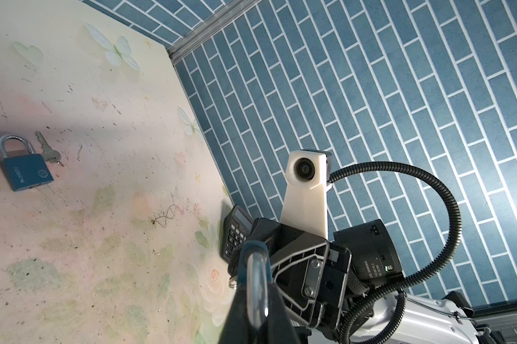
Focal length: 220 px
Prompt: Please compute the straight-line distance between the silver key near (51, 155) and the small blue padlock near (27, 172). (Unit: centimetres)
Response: roughly 4.4 centimetres

